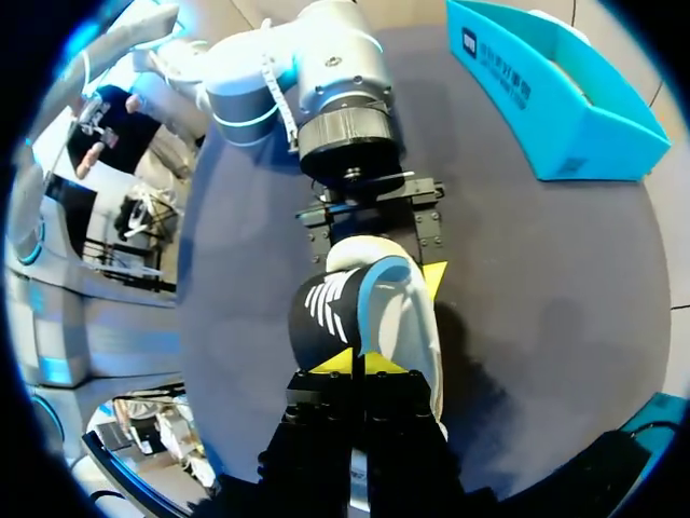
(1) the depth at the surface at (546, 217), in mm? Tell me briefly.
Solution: Estimated at 199 mm.
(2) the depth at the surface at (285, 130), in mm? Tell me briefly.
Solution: Estimated at 339 mm.
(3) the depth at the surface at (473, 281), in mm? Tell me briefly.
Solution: Estimated at 215 mm.
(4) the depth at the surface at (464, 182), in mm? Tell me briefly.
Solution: Estimated at 237 mm.
